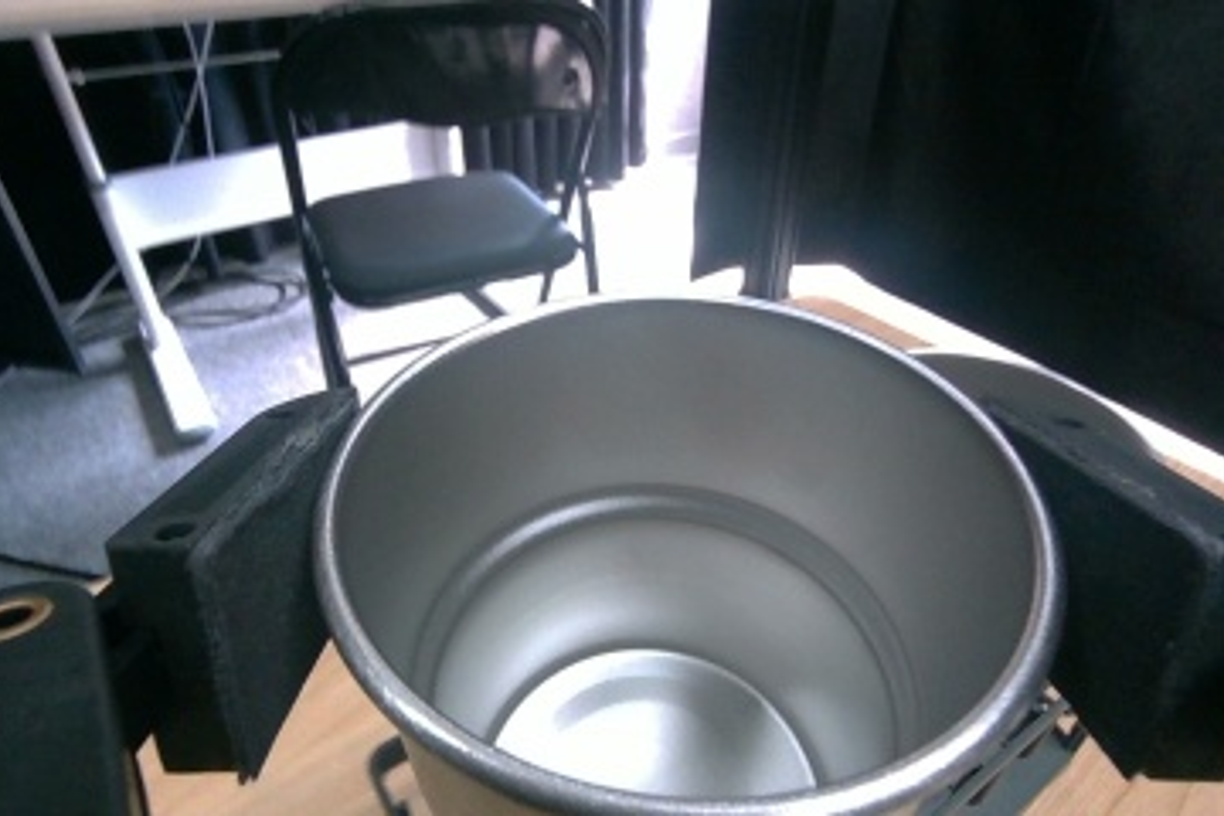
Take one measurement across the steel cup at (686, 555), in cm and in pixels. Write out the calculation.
Real size ~ 7.5 cm
Endpoints: (317, 555), (1059, 555)
Size in pixels = 1059 - 317 = 742 px
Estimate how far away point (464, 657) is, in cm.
11.3
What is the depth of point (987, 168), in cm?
134.5
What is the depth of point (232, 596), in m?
0.068
